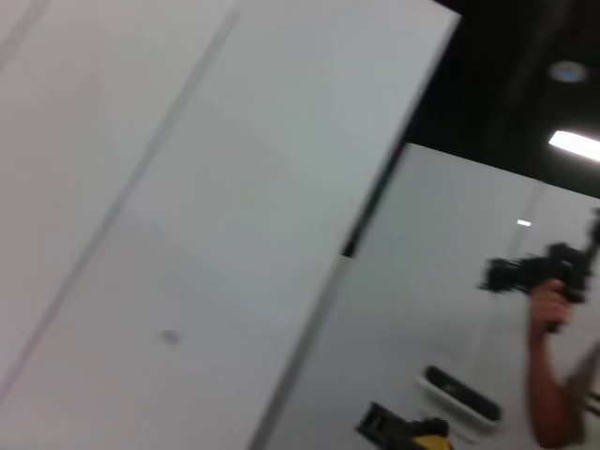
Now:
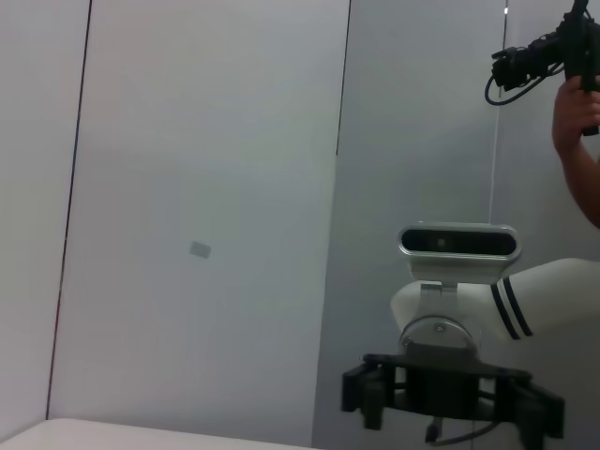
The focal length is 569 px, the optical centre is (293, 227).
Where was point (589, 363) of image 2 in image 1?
out of view
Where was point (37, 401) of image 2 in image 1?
out of view
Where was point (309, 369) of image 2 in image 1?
out of view
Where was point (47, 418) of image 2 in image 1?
out of view
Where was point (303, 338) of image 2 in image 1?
out of view
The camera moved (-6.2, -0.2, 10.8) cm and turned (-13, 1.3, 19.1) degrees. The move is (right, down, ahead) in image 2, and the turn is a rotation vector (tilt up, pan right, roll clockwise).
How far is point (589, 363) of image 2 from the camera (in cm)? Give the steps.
Same point in image 1: out of view, so can't triangulate
Estimated depth ≈ 126.7 cm
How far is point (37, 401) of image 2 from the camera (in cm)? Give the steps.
Same point in image 1: out of view, so can't triangulate
Estimated depth ≈ 82.5 cm
